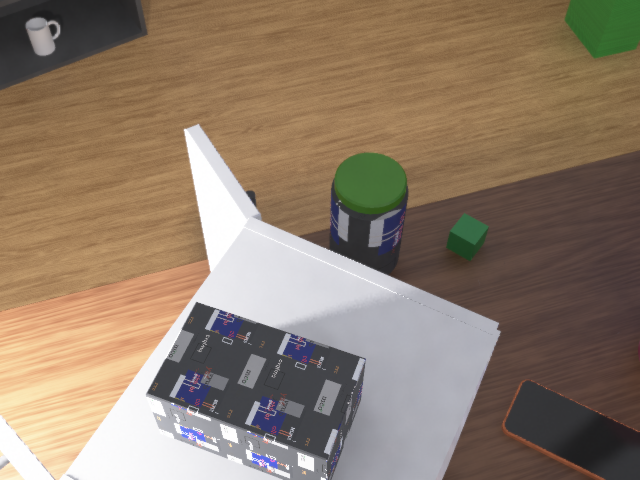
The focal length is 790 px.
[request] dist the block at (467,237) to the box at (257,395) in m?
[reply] 0.513 m
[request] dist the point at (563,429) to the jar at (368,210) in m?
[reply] 0.307 m
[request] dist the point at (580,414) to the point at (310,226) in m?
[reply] 1.376 m
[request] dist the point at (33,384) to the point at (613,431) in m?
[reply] 0.622 m
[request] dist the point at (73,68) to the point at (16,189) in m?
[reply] 0.506 m
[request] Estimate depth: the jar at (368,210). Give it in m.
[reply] 0.830 m
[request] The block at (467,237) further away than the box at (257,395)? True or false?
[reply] true
